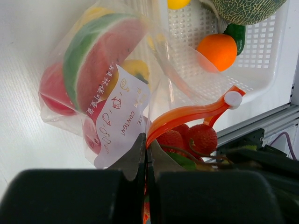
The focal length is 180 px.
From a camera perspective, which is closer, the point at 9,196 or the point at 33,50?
the point at 9,196

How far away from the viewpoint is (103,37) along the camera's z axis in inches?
8.56

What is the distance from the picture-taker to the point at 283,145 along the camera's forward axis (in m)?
0.709

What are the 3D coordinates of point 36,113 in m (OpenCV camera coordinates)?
(-0.195, 0.000, 0.309)

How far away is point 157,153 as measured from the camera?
99 millimetres

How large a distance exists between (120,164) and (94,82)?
16.1 centimetres

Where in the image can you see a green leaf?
(183, 161)

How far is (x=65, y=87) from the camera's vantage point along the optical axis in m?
0.229

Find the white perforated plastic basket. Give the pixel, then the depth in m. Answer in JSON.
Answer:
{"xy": [261, 56], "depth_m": 0.379}

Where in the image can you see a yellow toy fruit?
[177, 4]

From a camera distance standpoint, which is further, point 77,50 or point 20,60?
point 20,60

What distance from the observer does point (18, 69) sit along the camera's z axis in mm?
279

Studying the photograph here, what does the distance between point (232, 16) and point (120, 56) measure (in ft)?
0.636

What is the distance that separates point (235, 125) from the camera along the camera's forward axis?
542 mm

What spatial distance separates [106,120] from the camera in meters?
0.178

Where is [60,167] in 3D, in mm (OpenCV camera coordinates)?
(-179, 106, 358)

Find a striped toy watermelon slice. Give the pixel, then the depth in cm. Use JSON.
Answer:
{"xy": [100, 56], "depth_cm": 21.7}

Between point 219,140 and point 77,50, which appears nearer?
point 77,50

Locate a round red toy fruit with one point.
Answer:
[51, 89]

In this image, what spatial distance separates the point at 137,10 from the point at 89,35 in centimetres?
15.1

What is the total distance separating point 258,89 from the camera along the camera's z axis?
37.4cm

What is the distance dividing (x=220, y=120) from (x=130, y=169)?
0.477 metres

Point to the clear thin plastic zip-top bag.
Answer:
[53, 51]
